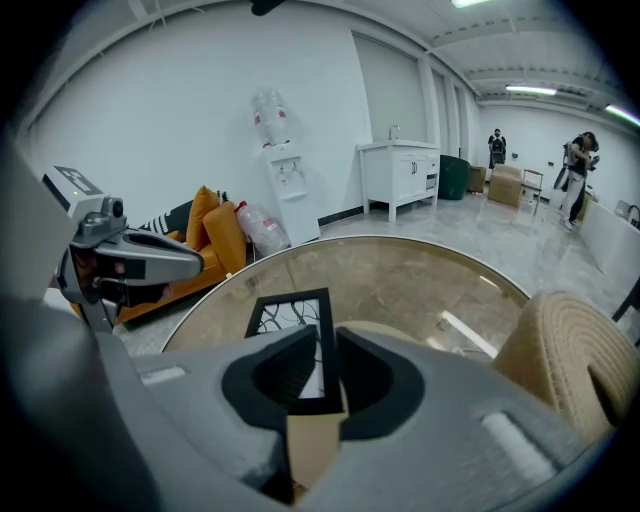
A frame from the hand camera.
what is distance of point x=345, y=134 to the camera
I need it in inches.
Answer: 54.5 in.
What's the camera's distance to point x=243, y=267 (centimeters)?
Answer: 92.7 cm.
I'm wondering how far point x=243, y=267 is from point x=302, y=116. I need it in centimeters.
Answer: 141.9 cm.
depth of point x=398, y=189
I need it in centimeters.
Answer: 137.3 cm.
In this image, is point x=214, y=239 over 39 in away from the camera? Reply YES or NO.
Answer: NO.
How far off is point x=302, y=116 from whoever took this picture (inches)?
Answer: 44.8 in.
